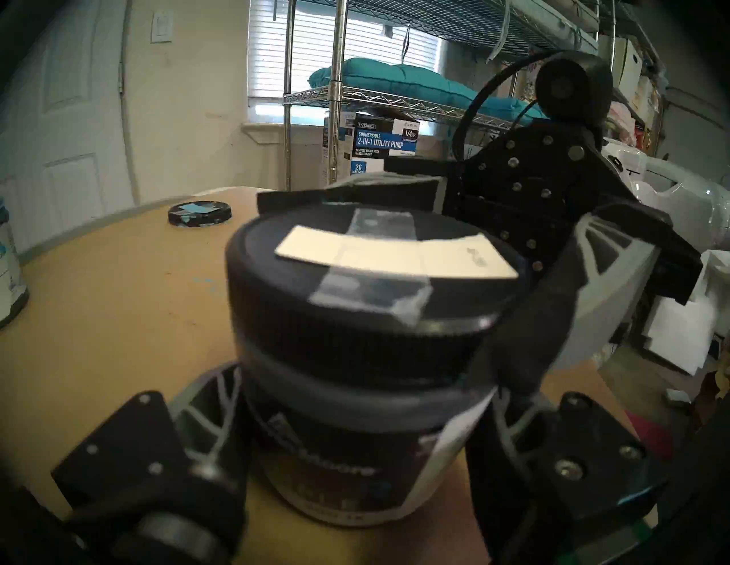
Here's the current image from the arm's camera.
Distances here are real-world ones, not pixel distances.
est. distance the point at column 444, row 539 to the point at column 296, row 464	6 centimetres
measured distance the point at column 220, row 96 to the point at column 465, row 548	116 centimetres
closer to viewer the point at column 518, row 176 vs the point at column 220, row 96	The point at column 518, row 176
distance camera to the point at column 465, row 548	7 centimetres
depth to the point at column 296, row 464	6 centimetres
